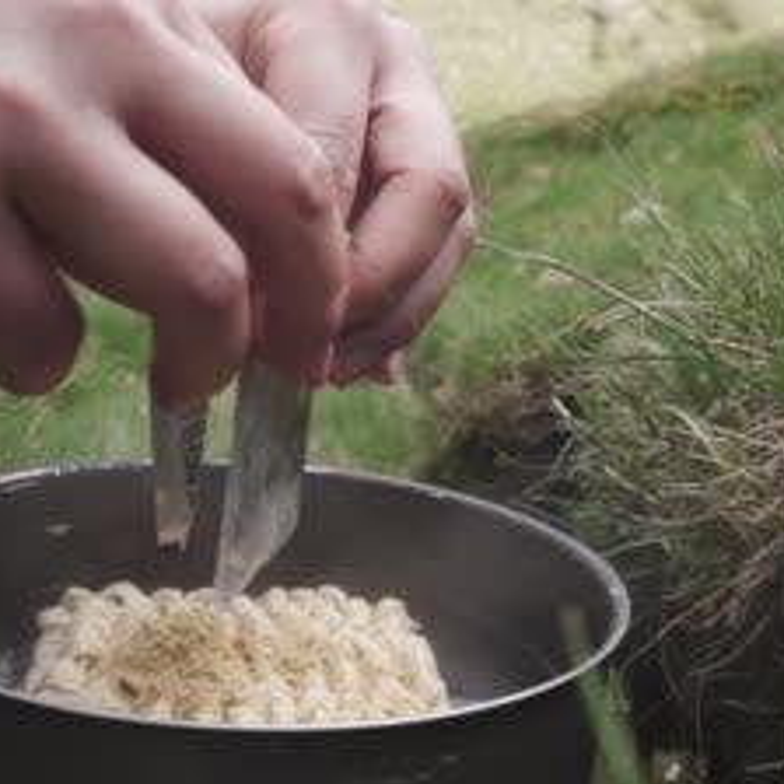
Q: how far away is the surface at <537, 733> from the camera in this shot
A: 54.2 cm
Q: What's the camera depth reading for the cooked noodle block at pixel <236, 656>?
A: 62.3 cm
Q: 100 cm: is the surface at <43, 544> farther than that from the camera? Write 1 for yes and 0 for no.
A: 0
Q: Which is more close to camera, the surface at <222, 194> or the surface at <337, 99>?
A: The surface at <222, 194>
